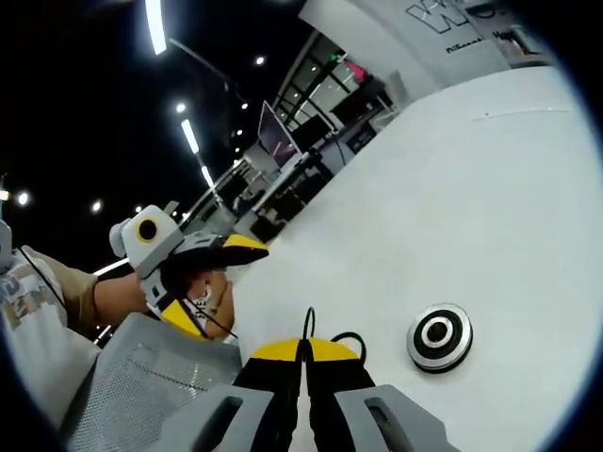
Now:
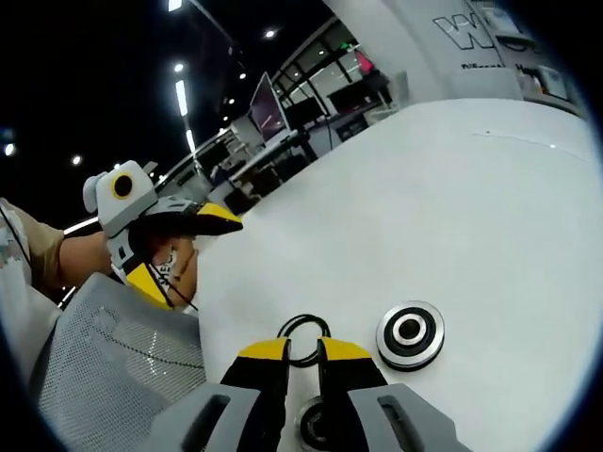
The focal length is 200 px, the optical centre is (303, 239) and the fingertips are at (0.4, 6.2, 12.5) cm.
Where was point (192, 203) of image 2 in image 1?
[217, 237]
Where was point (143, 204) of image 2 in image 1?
[170, 244]
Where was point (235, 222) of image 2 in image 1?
[259, 249]
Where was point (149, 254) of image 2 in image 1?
[183, 290]
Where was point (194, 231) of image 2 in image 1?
[224, 263]
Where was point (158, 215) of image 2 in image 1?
[187, 252]
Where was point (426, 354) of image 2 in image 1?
[454, 354]
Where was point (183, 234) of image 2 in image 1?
[214, 268]
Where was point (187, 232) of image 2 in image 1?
[217, 264]
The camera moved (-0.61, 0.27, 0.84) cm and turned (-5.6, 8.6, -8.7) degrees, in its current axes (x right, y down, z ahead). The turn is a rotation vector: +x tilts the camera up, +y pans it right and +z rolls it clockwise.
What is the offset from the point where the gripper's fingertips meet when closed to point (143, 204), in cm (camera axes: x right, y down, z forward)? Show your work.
In image 1: (170, 244)
Lens distortion: too large to triangulate
Depth ≈ 17.4 cm
Right of the camera ≈ -18.5 cm
Down from the camera ≈ -4.0 cm
Offset = (right, down, depth) − fingertips = (-18.5, -4.0, 17.4) − (0.4, 6.2, 12.5) = (-18.9, -10.2, 4.9) cm
Between the fingers? no
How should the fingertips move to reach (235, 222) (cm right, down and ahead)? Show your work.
In image 1: (259, 249)
Lens distortion: small
With the camera's turn undone = (259, 249) rotated by (5.6, -8.6, 8.7) degrees = (227, 220)
Parallax in x = 227 − 235 = -8 px, too small to triangulate
Depth ≈ 17.1 cm
Right of the camera ≈ -6.1 cm
Down from the camera ≈ -1.5 cm
Offset = (right, down, depth) − fingertips = (-6.1, -1.5, 17.1) − (0.4, 6.2, 12.5) = (-6.5, -7.7, 4.6) cm
Between the fingers? no
